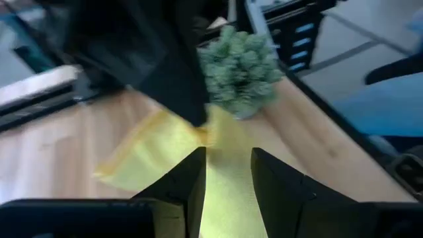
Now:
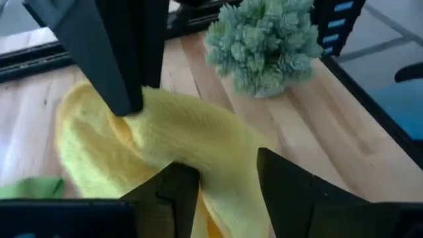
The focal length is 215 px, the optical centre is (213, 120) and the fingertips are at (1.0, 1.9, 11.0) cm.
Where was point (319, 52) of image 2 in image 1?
[280, 76]
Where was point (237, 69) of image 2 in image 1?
[213, 100]
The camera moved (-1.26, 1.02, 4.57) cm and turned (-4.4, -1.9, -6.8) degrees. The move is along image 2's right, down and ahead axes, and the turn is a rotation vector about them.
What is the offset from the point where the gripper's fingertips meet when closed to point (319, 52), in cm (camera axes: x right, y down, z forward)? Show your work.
Same point in image 1: (280, 76)
Lens distortion: small
Corrected for the turn = (280, 76) rotated by (4.4, 1.9, 6.8) degrees = (295, 67)
Shift in x = 295 - 319 = -24 px
Pixels from centre = 295 - 213 = 82 px
Depth = (focal length · move right - pixels from centre · move ahead) / shift = (215 · (-1.26) - 82 · 4.57) / (-24) = (-270.9 - 374.74) / (-24) = -645.64 / (-24) = 26.9 cm
Right of the camera ≈ 13.5 cm
Down from the camera ≈ -8.6 cm
Offset = (right, down, depth) - fingertips = (13.5, -8.6, 26.9) - (1.0, 1.9, 11.0) = (12.5, -10.5, 15.9) cm
If I closed now, would that point be between the fingertips? no
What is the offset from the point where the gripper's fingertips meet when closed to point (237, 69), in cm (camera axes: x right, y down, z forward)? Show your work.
Same point in image 1: (213, 100)
Lens distortion: small
Corrected for the turn = (213, 100) rotated by (4.4, 1.9, 6.8) degrees = (224, 84)
Shift in y = 84 - 69 = 15 px
Pixels from centre = 84 - 120 = -36 px
Depth = (focal length · move down - pixels from centre · move ahead) / shift = (215 · 1.02 - (-36) · 4.57) / 15 = (219.3 - (-164.52)) / 15 = 383.82 / 15 = 25.6 cm
Right of the camera = (x - centre x) · depth / focal length = (237 - 213) · 25.6 / 215 = 2.9 cm
Down from the camera = (y - centre y) · depth / focal length = (69 - 120) · 25.6 / 215 = -6.1 cm
Offset = (right, down, depth) - fingertips = (2.9, -6.1, 25.6) - (1.0, 1.9, 11.0) = (1.9, -8.0, 14.6) cm
If I closed now, would that point be between the fingertips? no
